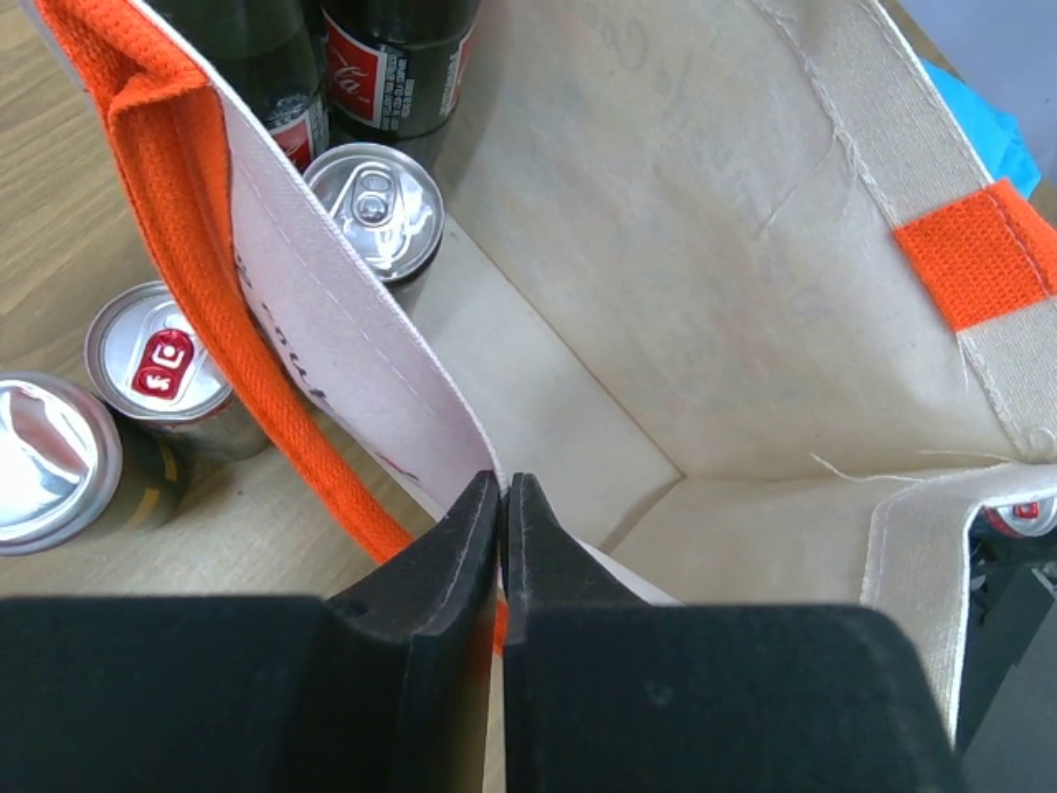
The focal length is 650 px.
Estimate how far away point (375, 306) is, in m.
0.14
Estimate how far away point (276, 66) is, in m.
0.19
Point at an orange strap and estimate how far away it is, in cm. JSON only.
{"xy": [981, 255], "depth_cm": 19.4}
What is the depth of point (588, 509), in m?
0.40
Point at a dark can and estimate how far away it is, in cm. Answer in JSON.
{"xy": [83, 470], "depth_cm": 20.0}
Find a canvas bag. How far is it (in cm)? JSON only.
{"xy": [681, 314], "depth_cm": 31.7}
